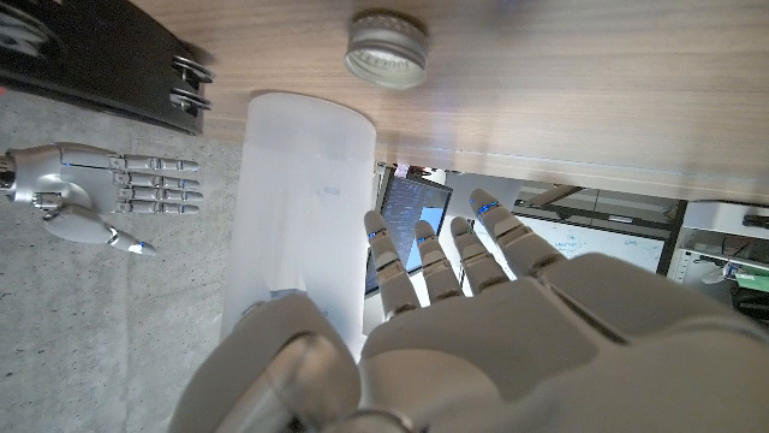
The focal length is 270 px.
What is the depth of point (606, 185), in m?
0.486
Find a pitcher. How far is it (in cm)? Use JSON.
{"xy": [300, 217], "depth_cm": 24.3}
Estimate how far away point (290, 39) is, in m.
0.144
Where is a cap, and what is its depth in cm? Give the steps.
Pixel: (386, 48)
Edges: (347, 42), (428, 55)
Span in the image = √((428 − 347)² + (55 − 42)²) = 82 px
Real span ≈ 3.5 cm
Distance = focal length × real span / span in the image = 270 × 3.5 / 82 = 11.5 cm
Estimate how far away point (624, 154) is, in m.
0.261
